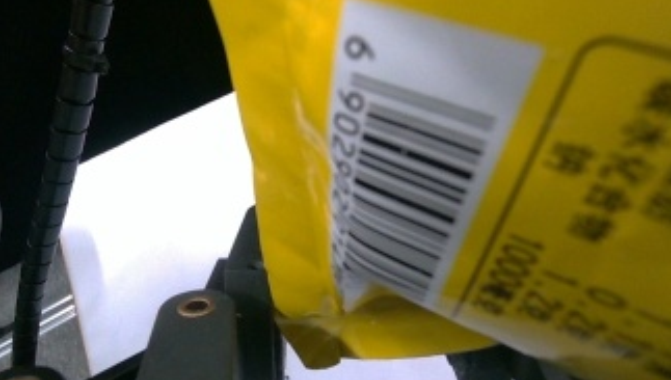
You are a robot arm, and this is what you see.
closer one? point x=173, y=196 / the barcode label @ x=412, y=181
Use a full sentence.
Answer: Looking at point x=173, y=196 and the barcode label @ x=412, y=181, what sits nearer the lens is the barcode label @ x=412, y=181.
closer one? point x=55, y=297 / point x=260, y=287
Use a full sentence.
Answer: Looking at point x=55, y=297 and point x=260, y=287, what sits nearer the lens is point x=260, y=287.
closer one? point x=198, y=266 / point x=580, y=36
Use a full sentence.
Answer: Looking at point x=198, y=266 and point x=580, y=36, what sits nearer the lens is point x=580, y=36.
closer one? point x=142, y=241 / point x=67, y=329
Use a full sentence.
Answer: Looking at point x=142, y=241 and point x=67, y=329, what sits nearer the lens is point x=142, y=241.
